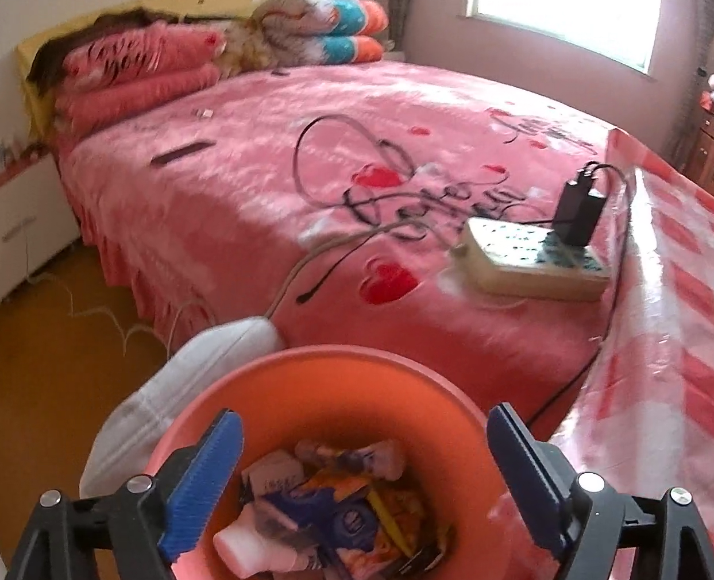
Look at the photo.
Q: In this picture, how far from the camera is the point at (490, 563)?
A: The point at (490, 563) sits about 14.5 cm away.
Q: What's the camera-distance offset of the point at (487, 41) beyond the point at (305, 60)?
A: Estimated 61.3 cm.
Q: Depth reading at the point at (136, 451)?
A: Maybe 20.7 cm.
